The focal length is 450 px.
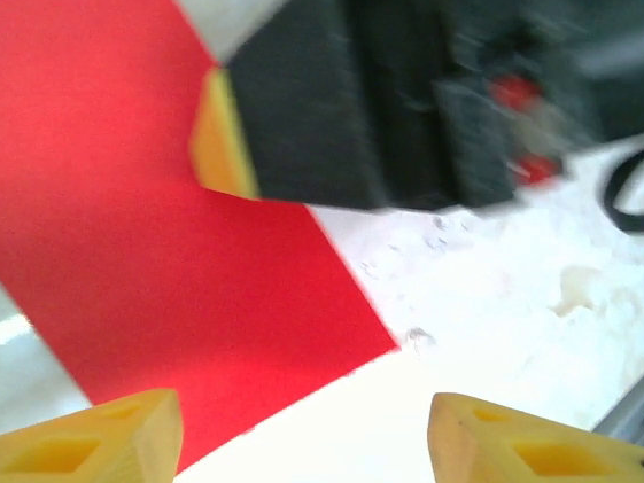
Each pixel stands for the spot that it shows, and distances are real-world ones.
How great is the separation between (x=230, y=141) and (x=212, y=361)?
0.088m

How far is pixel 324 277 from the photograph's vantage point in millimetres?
184

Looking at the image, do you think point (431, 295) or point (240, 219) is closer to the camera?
point (240, 219)

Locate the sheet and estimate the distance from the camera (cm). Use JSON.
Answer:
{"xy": [149, 233], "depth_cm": 15.6}

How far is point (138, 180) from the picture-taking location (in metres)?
0.155

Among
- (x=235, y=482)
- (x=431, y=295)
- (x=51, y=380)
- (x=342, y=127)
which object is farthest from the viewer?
(x=431, y=295)

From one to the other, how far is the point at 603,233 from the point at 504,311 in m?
0.094

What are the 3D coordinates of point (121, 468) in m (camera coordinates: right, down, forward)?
(-0.029, 0.033, 0.064)

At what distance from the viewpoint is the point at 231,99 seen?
10.8cm

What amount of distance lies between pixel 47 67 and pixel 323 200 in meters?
0.112

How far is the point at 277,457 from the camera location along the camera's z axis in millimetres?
171

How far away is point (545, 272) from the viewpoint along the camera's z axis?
0.246m

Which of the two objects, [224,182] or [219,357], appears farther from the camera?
[219,357]

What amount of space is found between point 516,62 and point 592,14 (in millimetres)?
19

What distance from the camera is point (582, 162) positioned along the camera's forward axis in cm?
26.7

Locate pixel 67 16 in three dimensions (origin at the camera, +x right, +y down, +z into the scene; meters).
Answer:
(-0.086, -0.076, 0.149)

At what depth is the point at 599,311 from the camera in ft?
0.869

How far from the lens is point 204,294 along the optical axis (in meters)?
0.163
